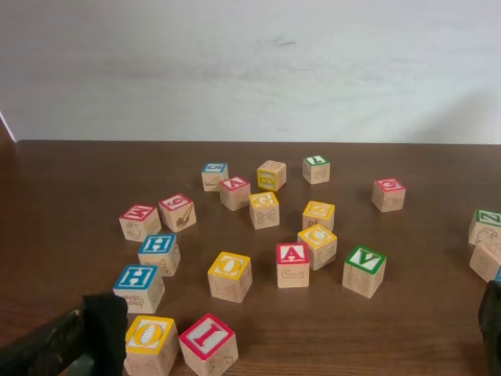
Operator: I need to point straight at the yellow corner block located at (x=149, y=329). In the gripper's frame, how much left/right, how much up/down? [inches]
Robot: left 4.1 inches, down 5.1 inches
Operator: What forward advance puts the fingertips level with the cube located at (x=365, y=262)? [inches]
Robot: 6.9 inches
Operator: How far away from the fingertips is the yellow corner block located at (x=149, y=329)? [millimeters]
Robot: 198 millimeters
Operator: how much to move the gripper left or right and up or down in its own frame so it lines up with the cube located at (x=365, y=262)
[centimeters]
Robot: right 6.7 centimeters, down 12.3 centimeters
